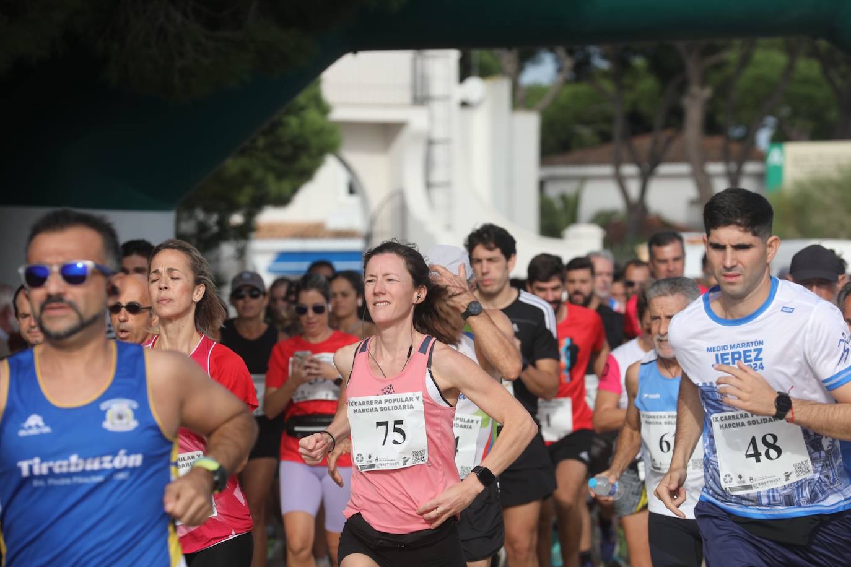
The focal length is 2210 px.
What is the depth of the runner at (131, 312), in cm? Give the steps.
Edge pixels: (132, 273), (132, 342)
Actual size ≈ 34.3 cm
Size in the image = 342 - 273 = 69 px
Distance from the camera = focal length * actual size / size in the image = 2210 * 34.3 / 69 = 1098.6 cm
